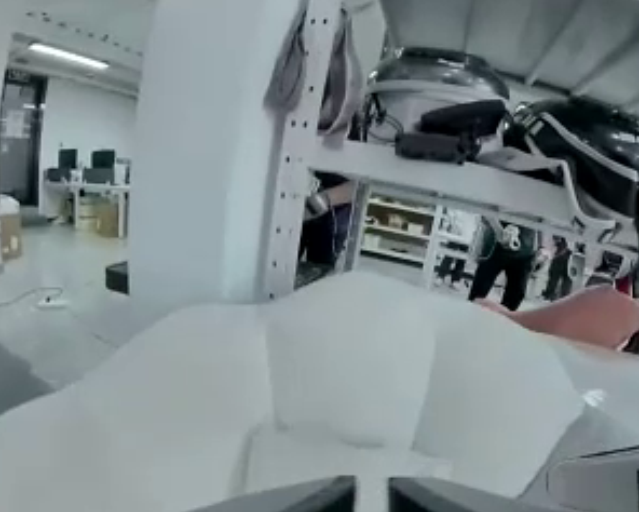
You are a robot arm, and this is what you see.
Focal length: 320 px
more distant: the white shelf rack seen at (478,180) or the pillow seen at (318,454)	the white shelf rack
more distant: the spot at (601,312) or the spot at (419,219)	the spot at (419,219)
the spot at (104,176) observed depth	172 inches
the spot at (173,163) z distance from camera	20 inches
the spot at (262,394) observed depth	15 inches
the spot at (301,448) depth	13 inches
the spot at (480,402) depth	14 inches
